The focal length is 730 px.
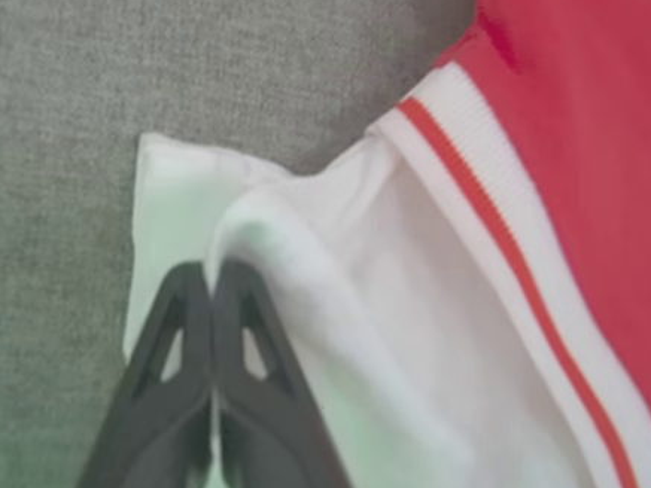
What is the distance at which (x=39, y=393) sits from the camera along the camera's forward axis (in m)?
0.111

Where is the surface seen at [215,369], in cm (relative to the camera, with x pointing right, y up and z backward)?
(-1.2, -1.3, -7.9)

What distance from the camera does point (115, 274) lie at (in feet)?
0.383

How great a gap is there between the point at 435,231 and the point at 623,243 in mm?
41

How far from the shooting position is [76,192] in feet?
0.375

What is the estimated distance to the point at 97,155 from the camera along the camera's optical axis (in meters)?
0.116

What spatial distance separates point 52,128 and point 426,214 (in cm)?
6.3

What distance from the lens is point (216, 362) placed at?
7.9 centimetres

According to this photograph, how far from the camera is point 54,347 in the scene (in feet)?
0.368

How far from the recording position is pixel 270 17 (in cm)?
13.1

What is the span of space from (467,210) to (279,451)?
6.0 centimetres

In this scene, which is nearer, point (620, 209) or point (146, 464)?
point (146, 464)

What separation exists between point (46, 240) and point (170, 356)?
42mm

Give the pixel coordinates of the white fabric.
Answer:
[356, 383]

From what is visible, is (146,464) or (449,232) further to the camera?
(449,232)

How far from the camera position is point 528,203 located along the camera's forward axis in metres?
0.124

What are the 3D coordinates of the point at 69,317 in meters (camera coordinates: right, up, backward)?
(-0.041, -0.012, -0.113)
